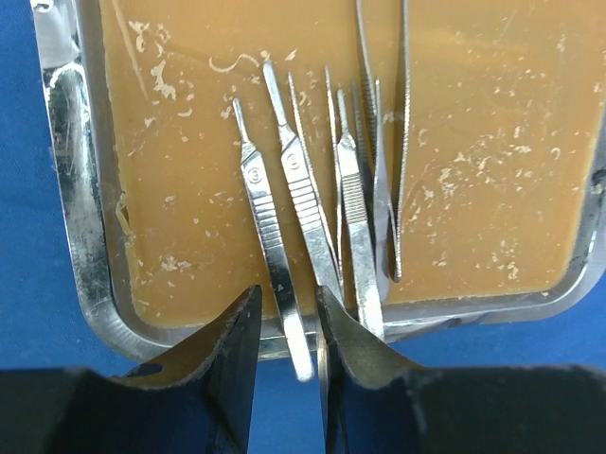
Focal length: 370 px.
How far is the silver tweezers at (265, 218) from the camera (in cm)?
15.7
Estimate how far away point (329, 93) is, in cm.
14.8
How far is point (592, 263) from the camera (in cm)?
20.1
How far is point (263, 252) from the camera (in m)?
0.156
